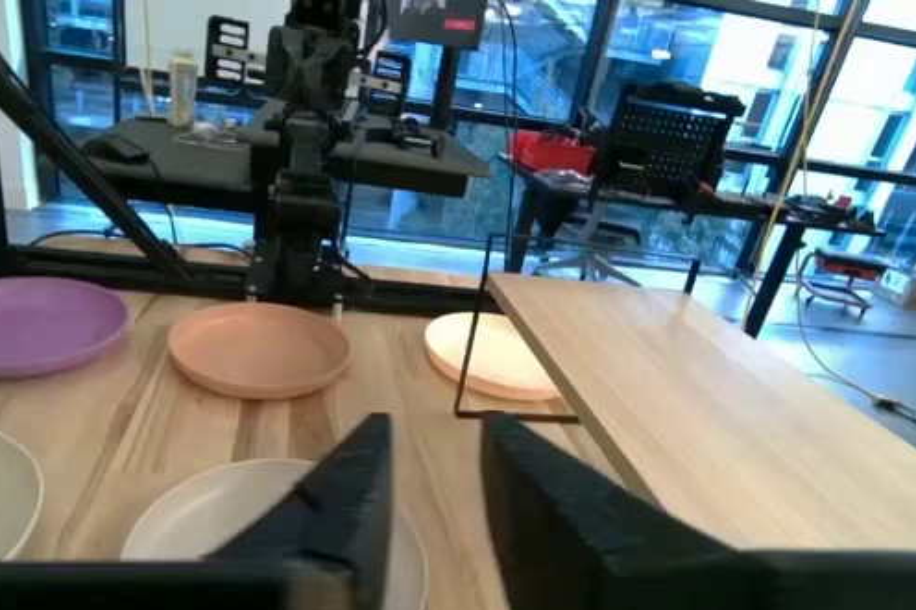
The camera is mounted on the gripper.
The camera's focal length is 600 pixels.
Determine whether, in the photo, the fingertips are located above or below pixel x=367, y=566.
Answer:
Above
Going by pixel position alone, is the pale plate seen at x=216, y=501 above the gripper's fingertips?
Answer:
No
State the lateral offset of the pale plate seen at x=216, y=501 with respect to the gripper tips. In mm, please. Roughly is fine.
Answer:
131 to the left
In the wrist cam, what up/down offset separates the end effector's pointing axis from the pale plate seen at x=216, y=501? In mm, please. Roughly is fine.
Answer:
209 down
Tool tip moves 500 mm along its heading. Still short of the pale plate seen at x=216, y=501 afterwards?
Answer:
No
